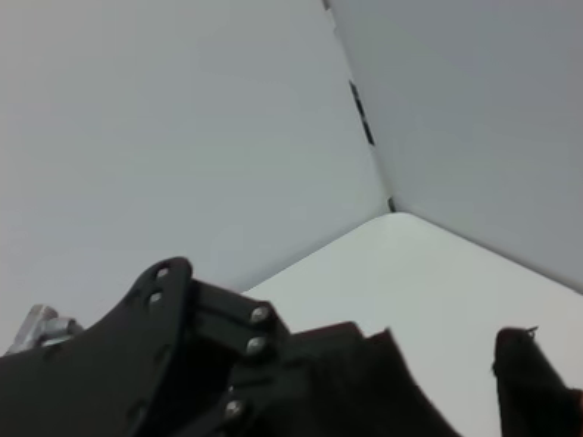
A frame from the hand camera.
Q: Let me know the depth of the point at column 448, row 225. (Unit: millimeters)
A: 704 mm
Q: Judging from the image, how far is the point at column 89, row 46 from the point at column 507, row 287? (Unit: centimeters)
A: 33.7 cm
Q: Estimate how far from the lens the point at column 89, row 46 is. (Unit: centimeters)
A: 63.1 cm
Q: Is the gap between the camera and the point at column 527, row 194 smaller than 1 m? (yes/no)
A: Yes
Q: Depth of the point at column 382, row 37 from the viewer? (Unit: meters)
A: 0.652 m
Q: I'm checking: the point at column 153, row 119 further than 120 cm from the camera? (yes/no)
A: No
